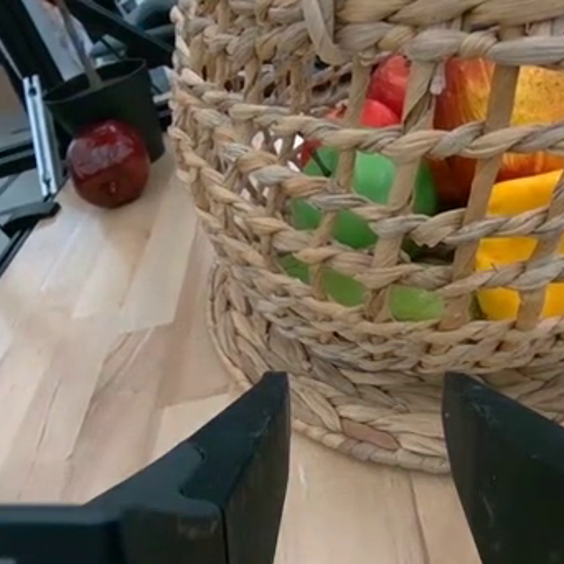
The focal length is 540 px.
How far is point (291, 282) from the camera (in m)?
0.205
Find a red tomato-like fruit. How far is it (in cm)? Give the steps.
Location: (108, 164)
Edges: (94, 125), (123, 204)
Span in the image = √((123 - 94)² + (204 - 125)²) = 84 px
Physical span ≈ 8.5 cm
Distance from the camera = focal length · physical span / span in the image = 540 · 8.5 / 84 = 54.6 cm
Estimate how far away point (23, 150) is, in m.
0.742
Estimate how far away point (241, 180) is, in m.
0.201
